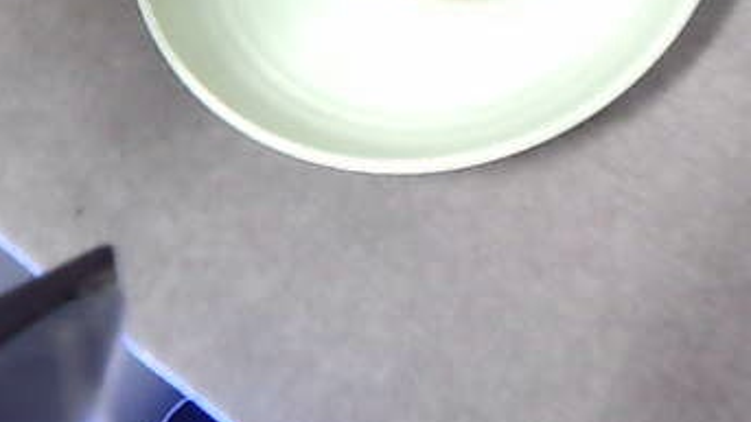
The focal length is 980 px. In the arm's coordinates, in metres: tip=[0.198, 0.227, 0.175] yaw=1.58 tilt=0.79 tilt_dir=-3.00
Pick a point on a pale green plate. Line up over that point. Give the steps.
Pale green plate: pixel (357, 71)
Going straight down, the gripper lands at: (541, 402)
Error right in the image: about -0.057 m
Error up in the image: about 0.103 m
Image right, in the arm's axes = (cos(yaw), sin(yaw)) = (cos(1.58), sin(1.58)) = (-0.009, 1.000)
Image up, in the arm's axes = (-sin(yaw), cos(yaw)) = (-1.000, -0.009)
Move = error right * image right + error up * image up = -0.057 * (-0.009, 1.000) + 0.103 * (-1.000, -0.009) = (-0.102, -0.058) m
Goal = tip + move = (0.198, 0.227) + (-0.102, -0.058) = (0.096, 0.169) m
Distance to move = sqrt((-0.102)^2 + (-0.058)^2) = 0.117 m
Lined up to begin with (within 0.02 m)? 0.117 >= 0.02, so no
